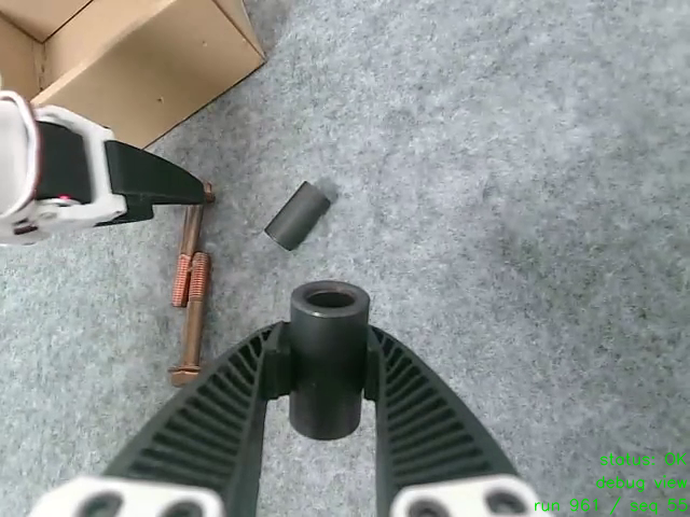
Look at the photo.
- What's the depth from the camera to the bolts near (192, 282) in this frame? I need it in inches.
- 10.6 inches
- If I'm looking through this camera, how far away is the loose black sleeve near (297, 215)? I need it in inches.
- 9.7 inches
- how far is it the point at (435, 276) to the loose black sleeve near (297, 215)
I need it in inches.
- 3.0 inches
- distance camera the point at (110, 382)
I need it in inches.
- 11.1 inches
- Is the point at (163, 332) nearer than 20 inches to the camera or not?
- Yes
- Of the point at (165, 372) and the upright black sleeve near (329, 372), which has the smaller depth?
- The upright black sleeve near (329, 372)
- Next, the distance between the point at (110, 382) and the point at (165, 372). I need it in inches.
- 1.6 inches
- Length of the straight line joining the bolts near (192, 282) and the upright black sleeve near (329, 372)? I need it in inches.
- 6.8 inches
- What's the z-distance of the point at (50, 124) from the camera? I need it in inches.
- 8.0 inches
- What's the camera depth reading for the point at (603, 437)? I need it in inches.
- 7.2 inches
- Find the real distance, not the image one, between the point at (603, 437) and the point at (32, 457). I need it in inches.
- 12.1 inches
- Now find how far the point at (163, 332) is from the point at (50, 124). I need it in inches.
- 4.9 inches
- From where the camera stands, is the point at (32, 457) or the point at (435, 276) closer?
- The point at (435, 276)
